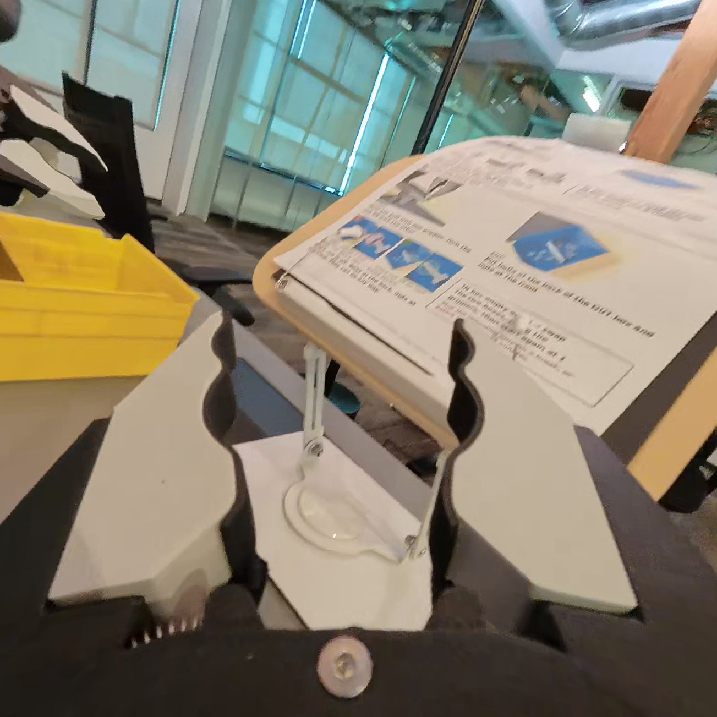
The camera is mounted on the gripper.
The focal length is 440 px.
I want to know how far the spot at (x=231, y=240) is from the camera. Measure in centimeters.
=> That's 489.0 centimeters.
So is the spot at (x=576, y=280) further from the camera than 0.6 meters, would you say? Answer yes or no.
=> No.
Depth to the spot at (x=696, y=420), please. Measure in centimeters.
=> I'd estimate 23.4 centimeters.
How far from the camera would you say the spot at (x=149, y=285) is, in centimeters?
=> I'd say 54.9 centimeters.
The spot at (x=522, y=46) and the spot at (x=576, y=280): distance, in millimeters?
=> roughly 4404 millimeters
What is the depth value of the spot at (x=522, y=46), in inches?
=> Somewhere near 146.5 inches.
